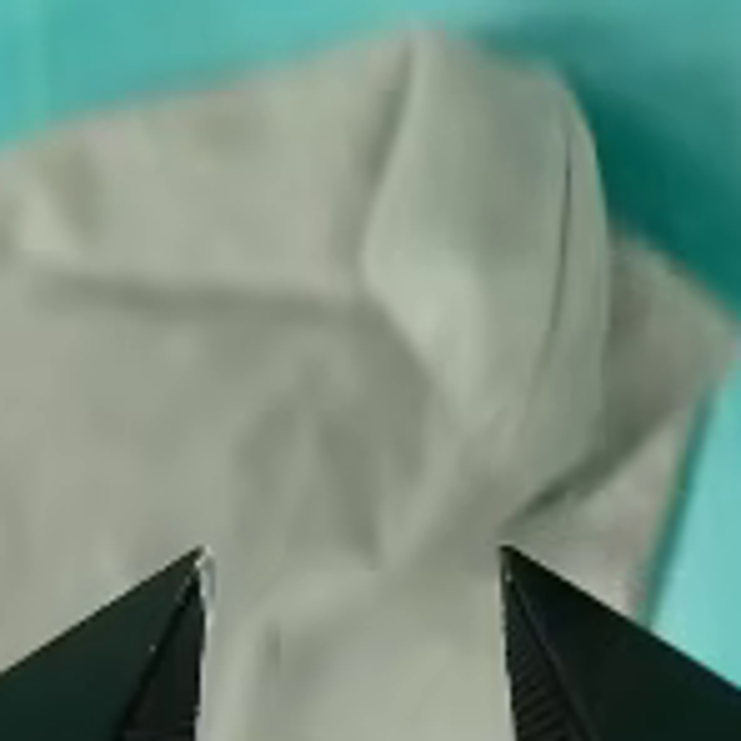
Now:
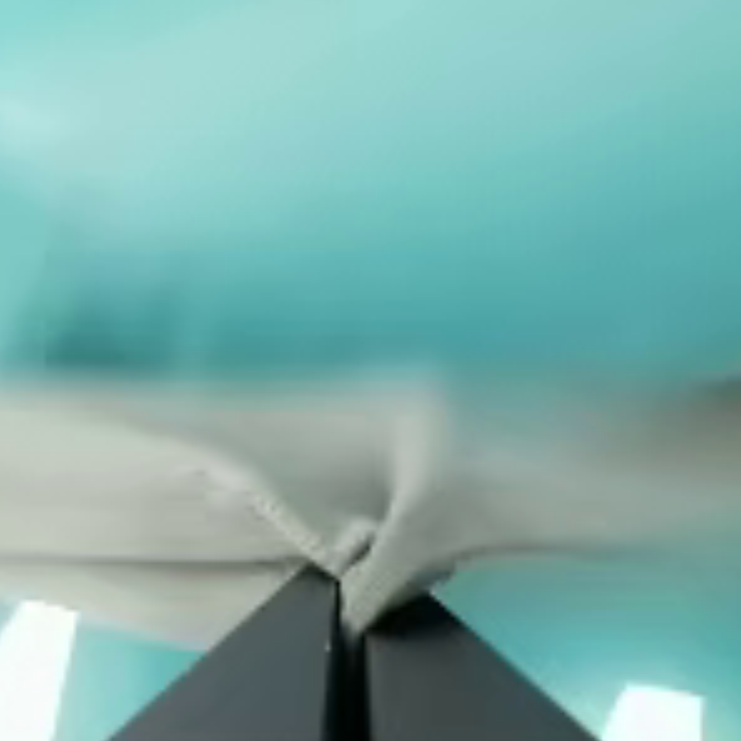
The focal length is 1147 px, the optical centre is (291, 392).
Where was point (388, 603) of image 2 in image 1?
on the gripper
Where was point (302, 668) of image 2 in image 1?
on the gripper
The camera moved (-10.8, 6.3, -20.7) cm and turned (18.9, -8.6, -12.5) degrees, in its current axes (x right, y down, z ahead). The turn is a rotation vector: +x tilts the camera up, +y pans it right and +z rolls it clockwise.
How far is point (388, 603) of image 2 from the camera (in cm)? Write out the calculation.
In image 1: it moves with the camera, so can't triangulate
Depth by eye ≈ 14.3 cm
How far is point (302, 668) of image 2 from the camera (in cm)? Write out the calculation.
In image 1: it moves with the camera, so can't triangulate
Depth by eye ≈ 12.4 cm
